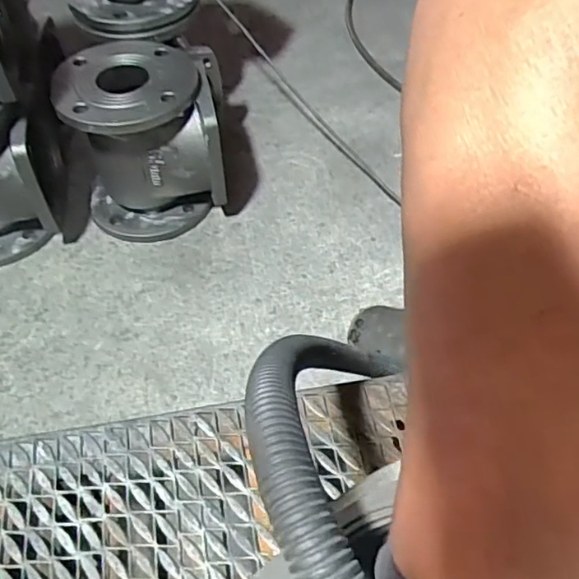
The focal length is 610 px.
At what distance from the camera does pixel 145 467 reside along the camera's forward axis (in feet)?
1.435

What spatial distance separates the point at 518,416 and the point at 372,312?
1.854ft

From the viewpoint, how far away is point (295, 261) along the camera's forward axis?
0.791 meters

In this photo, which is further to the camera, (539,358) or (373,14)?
(373,14)

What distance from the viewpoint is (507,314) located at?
0.153m

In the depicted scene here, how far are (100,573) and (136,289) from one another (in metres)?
0.422

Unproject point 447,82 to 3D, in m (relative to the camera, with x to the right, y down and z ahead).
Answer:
(0.048, -0.062, 0.182)

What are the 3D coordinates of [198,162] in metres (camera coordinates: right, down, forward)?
(-0.110, -0.154, 0.738)

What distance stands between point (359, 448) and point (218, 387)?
273 millimetres

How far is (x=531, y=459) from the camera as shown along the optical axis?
13.8 cm

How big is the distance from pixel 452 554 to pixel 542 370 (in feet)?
0.157

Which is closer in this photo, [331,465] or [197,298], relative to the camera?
[331,465]

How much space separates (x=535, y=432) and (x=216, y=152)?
646mm

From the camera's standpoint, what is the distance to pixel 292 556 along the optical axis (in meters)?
0.188

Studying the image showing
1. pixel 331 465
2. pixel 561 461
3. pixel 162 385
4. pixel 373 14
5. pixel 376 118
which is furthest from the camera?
pixel 373 14

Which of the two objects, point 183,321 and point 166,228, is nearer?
point 183,321

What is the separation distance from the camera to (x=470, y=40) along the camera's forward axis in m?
0.180

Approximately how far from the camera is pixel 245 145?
90.2cm

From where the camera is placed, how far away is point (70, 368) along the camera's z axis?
704 mm

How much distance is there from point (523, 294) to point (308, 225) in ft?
2.219

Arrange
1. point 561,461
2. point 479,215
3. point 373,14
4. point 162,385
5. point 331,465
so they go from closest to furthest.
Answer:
point 561,461 < point 479,215 < point 331,465 < point 162,385 < point 373,14

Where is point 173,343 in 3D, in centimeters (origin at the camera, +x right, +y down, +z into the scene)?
(-13.8, 6.4, 71.9)

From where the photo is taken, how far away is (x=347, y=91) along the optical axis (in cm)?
95.3
